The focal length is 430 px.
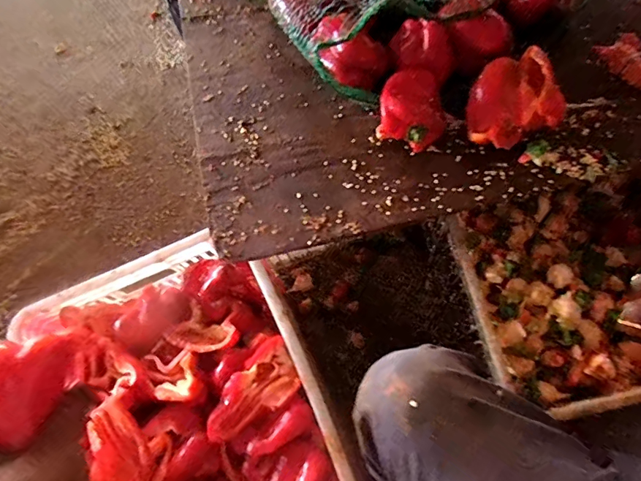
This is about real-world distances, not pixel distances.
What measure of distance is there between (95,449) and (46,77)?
3.538 ft

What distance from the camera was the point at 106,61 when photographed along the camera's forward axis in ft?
3.987

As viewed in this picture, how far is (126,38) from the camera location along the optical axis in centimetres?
123.9

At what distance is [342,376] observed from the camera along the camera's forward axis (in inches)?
32.34

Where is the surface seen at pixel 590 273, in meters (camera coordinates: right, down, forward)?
(0.442, 0.054, 0.667)

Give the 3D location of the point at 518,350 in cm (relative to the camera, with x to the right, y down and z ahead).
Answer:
(28.7, 15.9, 59.6)

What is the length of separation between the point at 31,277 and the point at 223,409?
667 mm

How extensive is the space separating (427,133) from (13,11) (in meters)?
1.393

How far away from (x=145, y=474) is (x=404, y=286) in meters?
0.563

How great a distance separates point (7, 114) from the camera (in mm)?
1170

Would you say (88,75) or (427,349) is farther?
(88,75)

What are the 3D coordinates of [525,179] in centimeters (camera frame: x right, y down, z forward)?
(28.1, -8.4, 56.5)

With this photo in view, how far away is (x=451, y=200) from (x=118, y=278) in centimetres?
48.8

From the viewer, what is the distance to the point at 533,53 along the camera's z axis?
0.557m

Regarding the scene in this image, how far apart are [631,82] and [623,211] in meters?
0.204

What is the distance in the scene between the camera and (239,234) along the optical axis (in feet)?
1.860

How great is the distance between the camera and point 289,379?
56.8 centimetres

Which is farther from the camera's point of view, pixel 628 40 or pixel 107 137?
pixel 107 137

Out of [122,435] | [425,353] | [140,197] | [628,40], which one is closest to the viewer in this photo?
[425,353]

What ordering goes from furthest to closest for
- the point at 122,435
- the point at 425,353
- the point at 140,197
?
the point at 140,197
the point at 122,435
the point at 425,353

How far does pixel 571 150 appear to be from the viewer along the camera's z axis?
1.886ft

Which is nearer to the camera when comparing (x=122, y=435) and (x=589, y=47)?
(x=122, y=435)

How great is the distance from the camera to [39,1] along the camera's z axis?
4.401ft
